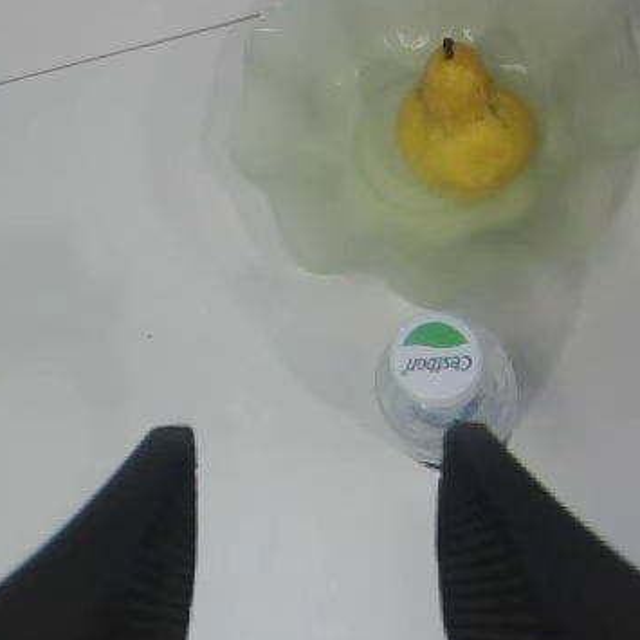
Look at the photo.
### From this vantage point, how far off is the bottle seen at [442, 375]? Round it. Write numbers in words.
thirty centimetres

### which way to nudge the arm for the bottle seen at [442, 375], left or right
right

